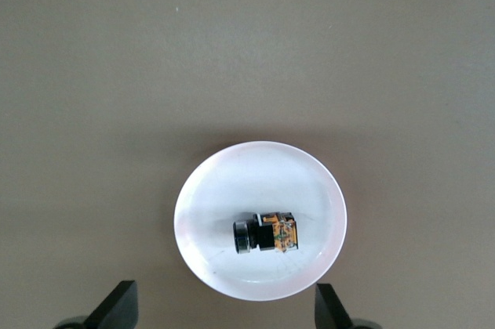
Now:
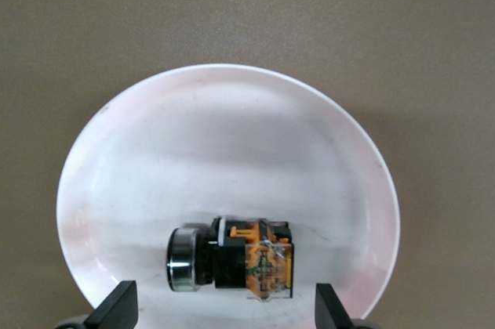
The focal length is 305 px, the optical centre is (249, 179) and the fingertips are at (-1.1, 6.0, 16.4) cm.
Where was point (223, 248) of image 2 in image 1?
[261, 227]
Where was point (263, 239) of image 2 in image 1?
[280, 220]
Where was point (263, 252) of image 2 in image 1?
[281, 227]
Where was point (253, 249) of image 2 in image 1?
[276, 226]
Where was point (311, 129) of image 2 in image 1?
[297, 164]
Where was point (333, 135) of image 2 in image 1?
[308, 166]
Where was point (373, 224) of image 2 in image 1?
[334, 207]
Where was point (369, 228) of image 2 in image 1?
[332, 210]
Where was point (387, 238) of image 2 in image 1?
[341, 215]
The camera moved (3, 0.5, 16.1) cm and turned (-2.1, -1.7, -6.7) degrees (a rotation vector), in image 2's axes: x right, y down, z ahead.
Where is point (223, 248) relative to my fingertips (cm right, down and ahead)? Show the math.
Match in image 1: (261, 227)
Lens distortion: small
With the camera's turn undone = (261, 227) rotated by (2.1, 1.7, 6.7) degrees = (265, 217)
Parallax in x = 265 - 223 = 42 px
Pixels from centre = 265 - 249 = 16 px
Depth = (focal length * move right - pixels from centre * move ahead) / parallax = (305 * 3 - 16 * 16.1) / 42 = (915 - 257.6) / 42 = 657.4 / 42 = 15.7 cm
Right of the camera = (x - centre x) * depth / focal length = (223 - 249) * 15.7 / 305 = -1.3 cm
Down from the camera = (y - centre y) * depth / focal length = (248 - 179) * 15.7 / 305 = 3.6 cm
Offset = (right, down, depth) - fingertips = (-1.3, 3.6, 15.7) - (-1.1, 6.0, 16.4) = (-0.2, -2.4, -0.7) cm
Between the fingers? no
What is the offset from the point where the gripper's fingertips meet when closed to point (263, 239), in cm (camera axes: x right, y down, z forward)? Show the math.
Match in image 1: (280, 220)
Lens distortion: small
With the camera's turn undone = (280, 220) rotated by (2.1, 1.7, 6.7) degrees = (285, 213)
Parallax in y = 213 - 239 = -26 px
Pixels from centre = 213 - 179 = 34 px
Depth = (focal length * move down - pixels from centre * move ahead) / parallax = (305 * 0.5 - 34 * 16.1) / (-26) = (152.5 - 547.4) / (-26) = -394.9 / (-26) = 15.2 cm
Right of the camera = (x - centre x) * depth / focal length = (263 - 249) * 15.2 / 305 = 0.7 cm
Down from the camera = (y - centre y) * depth / focal length = (239 - 179) * 15.2 / 305 = 3.0 cm
Offset = (right, down, depth) - fingertips = (0.7, 3.0, 15.2) - (-1.1, 6.0, 16.4) = (1.8, -3.0, -1.2) cm
Between the fingers? no
